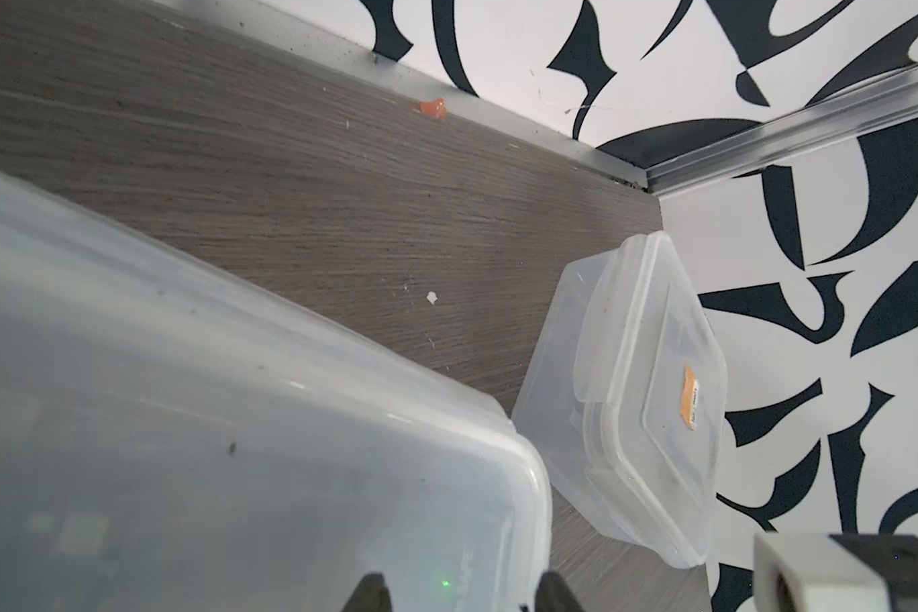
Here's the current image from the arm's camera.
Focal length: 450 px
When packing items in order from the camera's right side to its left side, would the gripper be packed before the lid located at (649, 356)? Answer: no
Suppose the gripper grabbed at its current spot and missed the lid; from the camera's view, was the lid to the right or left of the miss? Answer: right
